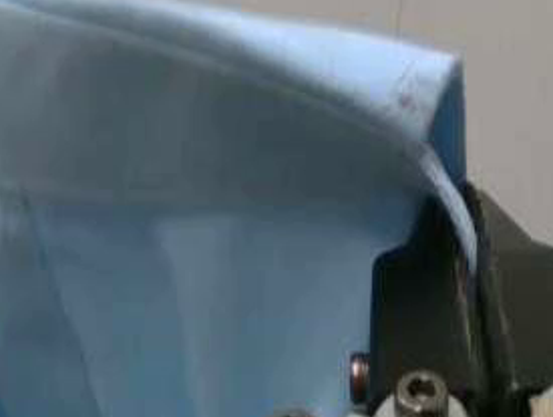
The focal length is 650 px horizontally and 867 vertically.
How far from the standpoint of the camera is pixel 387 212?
129mm

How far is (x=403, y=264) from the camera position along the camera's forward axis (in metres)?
0.114

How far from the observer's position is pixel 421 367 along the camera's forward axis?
96mm

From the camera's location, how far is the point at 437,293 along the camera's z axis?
0.108 meters

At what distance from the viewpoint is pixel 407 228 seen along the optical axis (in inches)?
4.99
